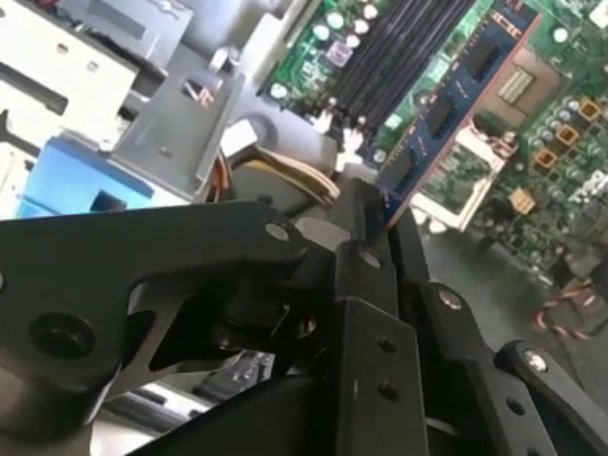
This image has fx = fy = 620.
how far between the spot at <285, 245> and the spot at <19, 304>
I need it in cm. 4.6
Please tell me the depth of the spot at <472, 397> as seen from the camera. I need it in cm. 8.8
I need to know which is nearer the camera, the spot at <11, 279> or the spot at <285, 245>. spot at <11, 279>
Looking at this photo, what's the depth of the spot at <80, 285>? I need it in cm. 7.8
